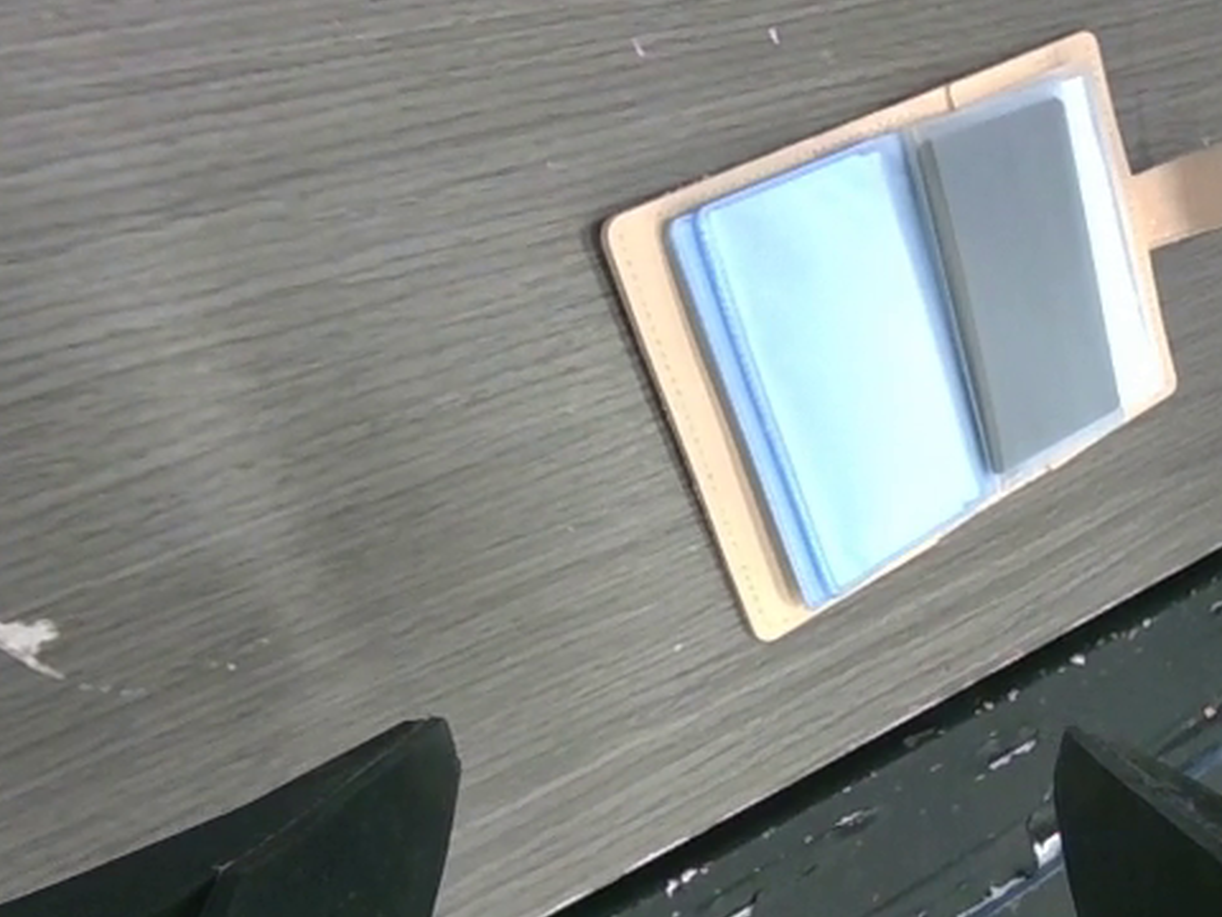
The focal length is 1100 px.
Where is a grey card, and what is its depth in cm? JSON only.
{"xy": [999, 166], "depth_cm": 27.3}
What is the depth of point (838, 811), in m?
0.29
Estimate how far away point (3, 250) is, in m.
0.18
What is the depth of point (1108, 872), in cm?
12.6
